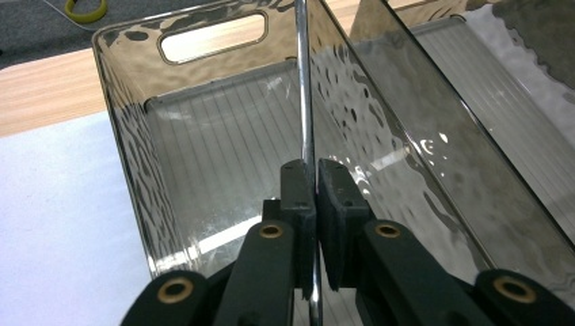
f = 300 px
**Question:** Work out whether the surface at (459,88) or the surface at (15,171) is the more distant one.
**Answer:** surface at (459,88)

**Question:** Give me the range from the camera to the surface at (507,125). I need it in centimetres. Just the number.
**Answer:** 27.1

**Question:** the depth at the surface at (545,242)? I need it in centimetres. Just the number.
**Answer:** 16.2

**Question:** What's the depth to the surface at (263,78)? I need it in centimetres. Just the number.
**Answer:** 27.0

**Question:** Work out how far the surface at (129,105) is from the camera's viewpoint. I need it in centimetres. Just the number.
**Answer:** 20.7

